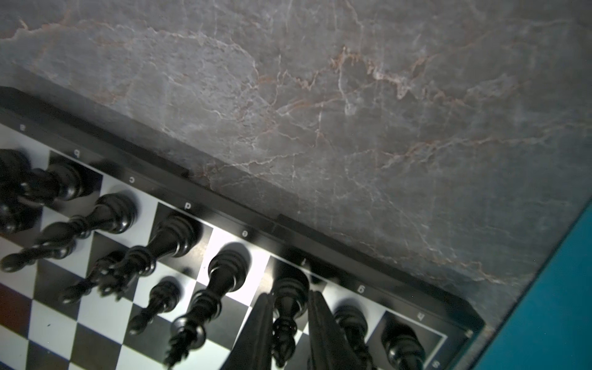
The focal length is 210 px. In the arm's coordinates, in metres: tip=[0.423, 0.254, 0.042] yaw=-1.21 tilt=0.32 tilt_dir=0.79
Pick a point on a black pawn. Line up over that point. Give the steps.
Black pawn: pixel (165, 293)
Spot straight below the gripper: (287, 302)
Offset right in the image ≈ -0.066 m
Offset up in the image ≈ -0.006 m, ignoring height (the point only appears above the landing spot because of the viewpoint)
Image right, in the arm's axes = (cos(yaw), sin(yaw)) = (cos(-1.21), sin(-1.21)) = (0.353, -0.936)
Image up, in the arm's axes = (-sin(yaw), cos(yaw)) = (0.936, 0.353)
Move = offset right * image right + offset up * image up = -0.066 * (0.353, -0.936) + (-0.006) * (0.936, 0.353) = (-0.029, 0.060) m
Target = tip + move = (0.423, 0.254) + (-0.029, 0.060) = (0.394, 0.314) m
Length of the move = sqrt((-0.029)^2 + 0.060^2) = 0.067 m
Lined up to begin with (within 0.02 m)? 0.067 >= 0.02, so no
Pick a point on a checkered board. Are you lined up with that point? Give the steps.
Checkered board: pixel (54, 335)
Spot straight below the gripper: (287, 302)
Offset right in the image ≈ -0.154 m
Offset up in the image ≈ -0.047 m
Image right, in the arm's axes = (cos(yaw), sin(yaw)) = (cos(-1.21), sin(-1.21)) = (0.353, -0.936)
Image up, in the arm's axes = (-sin(yaw), cos(yaw)) = (0.936, 0.353)
Move = offset right * image right + offset up * image up = -0.154 * (0.353, -0.936) + (-0.047) * (0.936, 0.353) = (-0.098, 0.128) m
Target = tip + move = (0.423, 0.254) + (-0.098, 0.128) = (0.325, 0.382) m
Length of the move = sqrt((-0.098)^2 + 0.128^2) = 0.161 m
Lined up (within 0.02 m)? 0.161 >= 0.02, so no
